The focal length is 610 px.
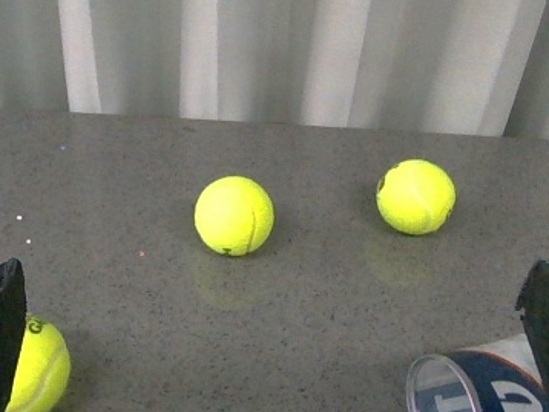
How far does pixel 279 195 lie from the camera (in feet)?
2.05

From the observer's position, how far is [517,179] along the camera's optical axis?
70.1cm

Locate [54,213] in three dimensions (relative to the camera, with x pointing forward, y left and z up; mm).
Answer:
(561, 207, -7)

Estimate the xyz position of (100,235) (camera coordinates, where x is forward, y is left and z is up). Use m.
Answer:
(0.542, 0.157, -0.026)

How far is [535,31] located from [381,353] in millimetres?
439

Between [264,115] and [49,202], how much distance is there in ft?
0.99

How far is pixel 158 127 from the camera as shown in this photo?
2.351 feet

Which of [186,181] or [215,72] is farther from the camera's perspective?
[215,72]

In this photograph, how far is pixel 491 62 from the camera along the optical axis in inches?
27.84

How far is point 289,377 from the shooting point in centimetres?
44.2

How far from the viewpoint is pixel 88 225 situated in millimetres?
552

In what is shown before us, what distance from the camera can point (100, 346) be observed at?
0.44 meters

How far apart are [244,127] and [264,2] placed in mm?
151

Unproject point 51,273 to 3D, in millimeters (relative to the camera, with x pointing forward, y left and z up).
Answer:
(497, 185, -56)

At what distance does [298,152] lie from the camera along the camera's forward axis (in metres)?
0.70

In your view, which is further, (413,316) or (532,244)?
(532,244)

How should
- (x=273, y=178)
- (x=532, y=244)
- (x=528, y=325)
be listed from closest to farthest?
(x=528, y=325)
(x=532, y=244)
(x=273, y=178)

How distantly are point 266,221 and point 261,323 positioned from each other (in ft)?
0.30

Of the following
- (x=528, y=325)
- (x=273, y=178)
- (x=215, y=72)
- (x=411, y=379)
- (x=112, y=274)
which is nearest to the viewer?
(x=528, y=325)

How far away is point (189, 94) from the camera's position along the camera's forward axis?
731mm

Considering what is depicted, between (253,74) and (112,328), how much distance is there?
37.7 cm

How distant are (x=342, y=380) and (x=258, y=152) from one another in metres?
0.31
